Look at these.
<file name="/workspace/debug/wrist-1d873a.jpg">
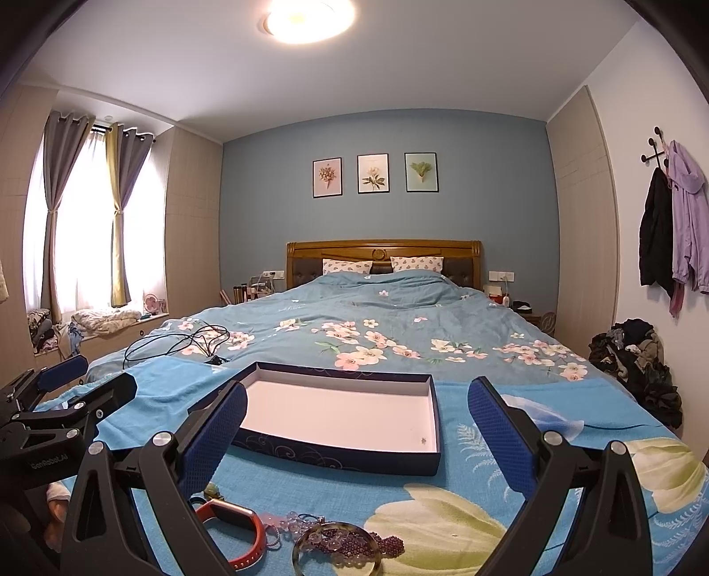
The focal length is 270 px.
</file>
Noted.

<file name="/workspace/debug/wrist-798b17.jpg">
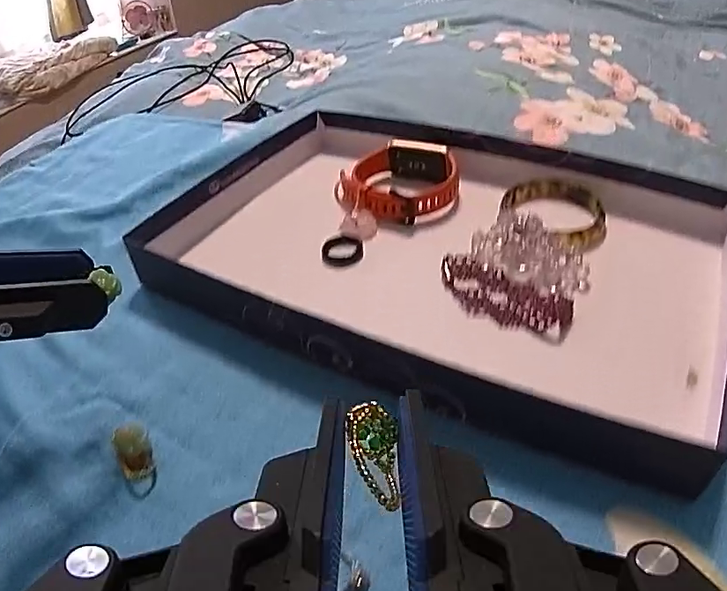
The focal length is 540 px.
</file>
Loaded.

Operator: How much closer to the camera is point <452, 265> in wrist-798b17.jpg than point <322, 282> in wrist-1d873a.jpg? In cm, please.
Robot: 190 cm
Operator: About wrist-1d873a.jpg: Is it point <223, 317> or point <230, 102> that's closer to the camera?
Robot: point <223, 317>
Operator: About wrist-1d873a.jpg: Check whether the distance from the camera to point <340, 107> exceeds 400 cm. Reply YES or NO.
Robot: NO
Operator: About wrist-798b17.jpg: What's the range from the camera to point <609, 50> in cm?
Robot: approx. 77 cm
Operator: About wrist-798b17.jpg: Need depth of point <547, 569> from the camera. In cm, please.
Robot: approx. 7 cm
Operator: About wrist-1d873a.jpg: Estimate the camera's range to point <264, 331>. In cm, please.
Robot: approx. 107 cm
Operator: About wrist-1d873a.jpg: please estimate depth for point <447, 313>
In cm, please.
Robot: approx. 130 cm
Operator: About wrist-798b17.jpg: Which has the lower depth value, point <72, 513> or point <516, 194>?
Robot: point <72, 513>
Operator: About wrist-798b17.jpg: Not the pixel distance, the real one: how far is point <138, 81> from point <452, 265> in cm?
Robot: approx. 94 cm
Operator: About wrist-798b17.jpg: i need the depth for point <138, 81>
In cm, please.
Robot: approx. 96 cm
